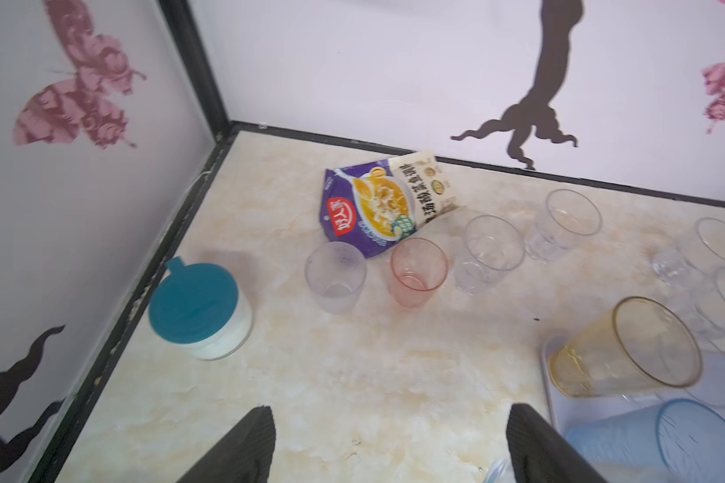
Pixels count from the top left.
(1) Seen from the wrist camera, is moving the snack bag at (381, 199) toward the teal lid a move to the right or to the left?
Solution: left
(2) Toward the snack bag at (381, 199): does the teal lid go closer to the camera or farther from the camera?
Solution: farther
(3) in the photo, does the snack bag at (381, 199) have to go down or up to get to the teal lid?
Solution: down
